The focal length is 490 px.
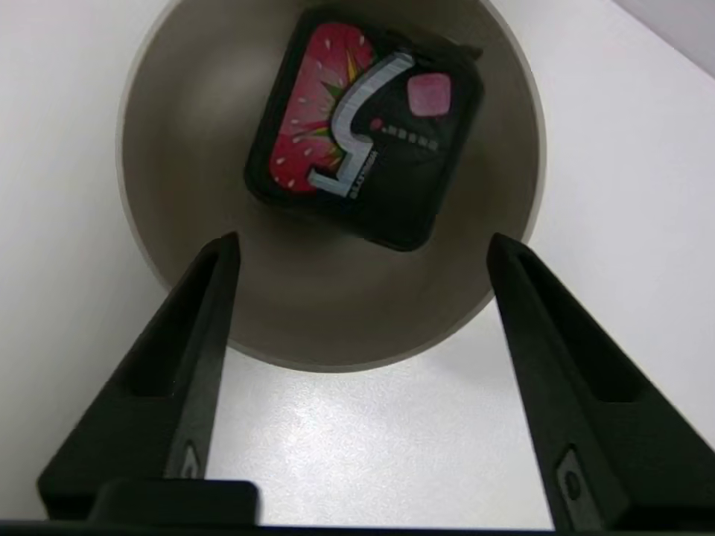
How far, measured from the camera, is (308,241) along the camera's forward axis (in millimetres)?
189

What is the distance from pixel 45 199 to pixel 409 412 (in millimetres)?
174

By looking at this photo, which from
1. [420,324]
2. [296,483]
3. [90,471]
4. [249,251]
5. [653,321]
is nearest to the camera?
[90,471]

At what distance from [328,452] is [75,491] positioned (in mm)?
158

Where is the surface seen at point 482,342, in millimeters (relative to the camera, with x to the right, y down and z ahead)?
(56, 34, 222)

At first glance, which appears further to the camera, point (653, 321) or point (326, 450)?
point (653, 321)

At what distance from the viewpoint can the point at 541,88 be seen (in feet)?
0.704

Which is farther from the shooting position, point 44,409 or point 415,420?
point 415,420

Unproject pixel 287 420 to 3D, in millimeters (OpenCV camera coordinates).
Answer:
(-30, 66, 206)

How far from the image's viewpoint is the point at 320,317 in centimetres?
16.8

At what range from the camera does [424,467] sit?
0.731 ft

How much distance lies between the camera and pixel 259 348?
139 millimetres

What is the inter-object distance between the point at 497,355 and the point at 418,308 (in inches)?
3.15

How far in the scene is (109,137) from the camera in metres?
0.180

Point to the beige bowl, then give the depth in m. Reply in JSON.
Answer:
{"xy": [317, 327], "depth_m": 0.162}

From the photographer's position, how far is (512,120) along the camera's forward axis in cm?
15.8

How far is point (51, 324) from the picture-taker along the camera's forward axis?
0.182 meters

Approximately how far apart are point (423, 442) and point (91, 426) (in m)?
0.172
